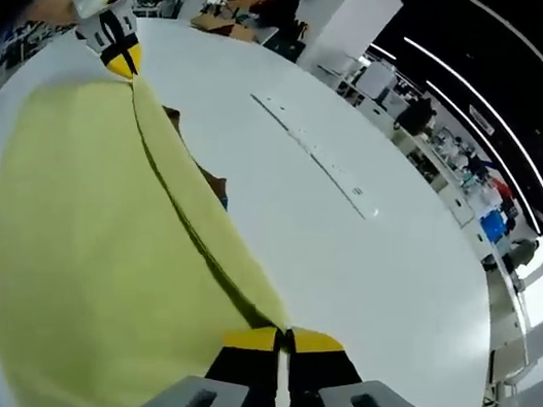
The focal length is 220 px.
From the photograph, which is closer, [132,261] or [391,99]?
[132,261]

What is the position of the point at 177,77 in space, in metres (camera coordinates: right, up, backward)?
(-0.157, 0.213, -0.297)

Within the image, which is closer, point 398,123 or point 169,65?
point 169,65

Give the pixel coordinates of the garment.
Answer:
(76, 257)

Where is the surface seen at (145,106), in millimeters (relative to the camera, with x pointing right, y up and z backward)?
(-137, 109, -194)

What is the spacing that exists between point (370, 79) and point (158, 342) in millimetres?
2484

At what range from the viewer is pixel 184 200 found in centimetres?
14.9

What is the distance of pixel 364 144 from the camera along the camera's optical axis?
46.2 centimetres

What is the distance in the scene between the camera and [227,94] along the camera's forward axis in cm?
31.7

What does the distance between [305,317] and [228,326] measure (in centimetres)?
5.3

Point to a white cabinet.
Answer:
[344,9]

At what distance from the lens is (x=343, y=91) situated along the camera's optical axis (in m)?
2.222

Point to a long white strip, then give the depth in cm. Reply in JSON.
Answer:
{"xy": [316, 156], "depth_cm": 29.8}

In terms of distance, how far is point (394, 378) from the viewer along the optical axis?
0.116 metres

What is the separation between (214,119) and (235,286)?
0.203m

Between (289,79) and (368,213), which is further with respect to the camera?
(289,79)

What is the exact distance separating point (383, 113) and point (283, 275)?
2.184m

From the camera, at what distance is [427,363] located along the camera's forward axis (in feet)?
0.451

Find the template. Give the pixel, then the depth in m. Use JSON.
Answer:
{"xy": [212, 179], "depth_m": 0.174}

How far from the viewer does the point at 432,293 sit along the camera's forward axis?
0.217 metres

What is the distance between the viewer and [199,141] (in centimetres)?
20.7
